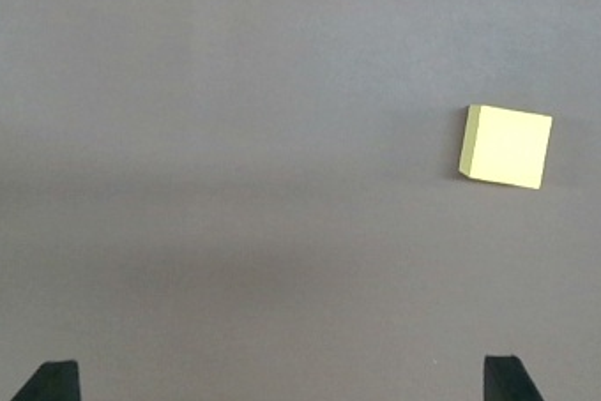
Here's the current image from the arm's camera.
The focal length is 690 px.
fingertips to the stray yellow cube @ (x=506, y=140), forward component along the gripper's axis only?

Roughly 41.1 cm.

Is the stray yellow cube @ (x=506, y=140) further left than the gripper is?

No.

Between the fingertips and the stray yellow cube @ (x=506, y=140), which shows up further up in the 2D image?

The stray yellow cube @ (x=506, y=140).

